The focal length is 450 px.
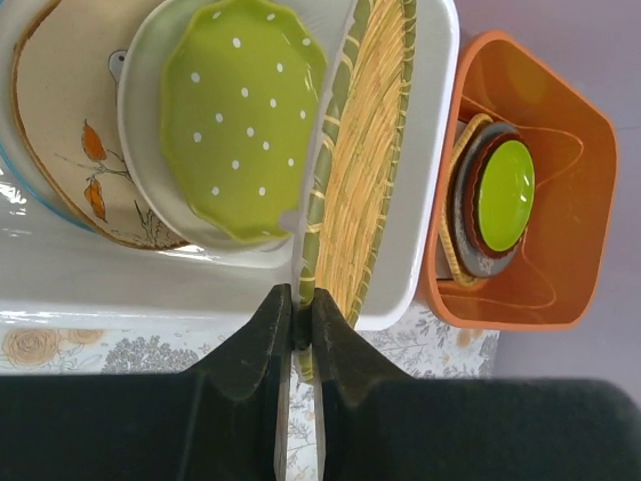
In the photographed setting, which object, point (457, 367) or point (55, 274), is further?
point (457, 367)

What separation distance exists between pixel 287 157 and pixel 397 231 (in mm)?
119

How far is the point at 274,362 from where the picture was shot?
0.09 metres

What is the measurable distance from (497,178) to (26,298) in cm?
54.7

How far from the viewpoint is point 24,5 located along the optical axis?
26.5cm

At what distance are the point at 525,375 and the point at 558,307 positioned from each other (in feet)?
0.82

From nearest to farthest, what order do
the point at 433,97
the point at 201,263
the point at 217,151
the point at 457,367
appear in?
the point at 217,151 < the point at 433,97 < the point at 201,263 < the point at 457,367

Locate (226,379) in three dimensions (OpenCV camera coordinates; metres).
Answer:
(-0.016, 0.023, 0.074)

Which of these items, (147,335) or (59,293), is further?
(147,335)

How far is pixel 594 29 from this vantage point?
0.48 meters

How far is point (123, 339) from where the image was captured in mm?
392

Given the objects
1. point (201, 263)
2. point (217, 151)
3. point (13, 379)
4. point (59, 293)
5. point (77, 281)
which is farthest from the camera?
point (201, 263)

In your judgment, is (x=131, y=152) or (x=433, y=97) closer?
(x=131, y=152)

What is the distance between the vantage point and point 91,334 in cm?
37.4

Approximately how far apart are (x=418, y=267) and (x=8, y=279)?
0.924 feet

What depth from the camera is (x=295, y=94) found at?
15.52 inches

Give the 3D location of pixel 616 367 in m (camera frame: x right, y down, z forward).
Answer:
(0.462, 0.198, 0.707)

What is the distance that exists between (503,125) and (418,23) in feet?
0.93

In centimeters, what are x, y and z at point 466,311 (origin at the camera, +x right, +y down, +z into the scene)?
(15.5, 7.5, 48.0)

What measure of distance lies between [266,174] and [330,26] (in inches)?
5.52

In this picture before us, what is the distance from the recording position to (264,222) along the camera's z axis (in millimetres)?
383

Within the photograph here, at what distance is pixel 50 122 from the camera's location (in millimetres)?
285

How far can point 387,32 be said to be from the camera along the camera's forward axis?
17.2 cm
